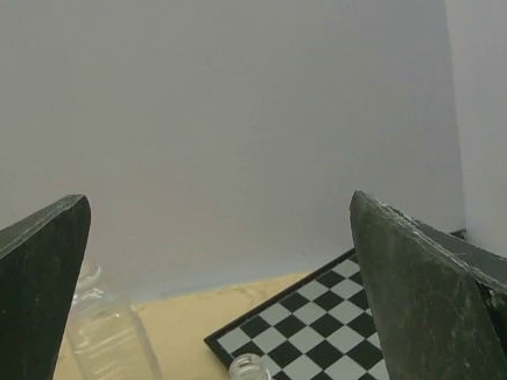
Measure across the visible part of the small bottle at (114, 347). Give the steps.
Physical span: about 7.7 cm
Endpoints: (78, 362), (146, 334)
Span in pixels = sqrt((146 - 78)^2 + (362 - 334)^2) = 74 px
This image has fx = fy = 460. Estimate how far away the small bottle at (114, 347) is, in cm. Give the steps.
Depth = focal length * physical span / span in pixels = 460 * 7.7 / 74 = 47.9 cm
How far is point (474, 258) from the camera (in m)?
0.09
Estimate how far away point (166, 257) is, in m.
0.81
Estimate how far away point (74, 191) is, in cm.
77.1
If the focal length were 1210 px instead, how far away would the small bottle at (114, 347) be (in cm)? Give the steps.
Depth = focal length * physical span / span in pixels = 1210 * 7.7 / 74 = 125.9 cm
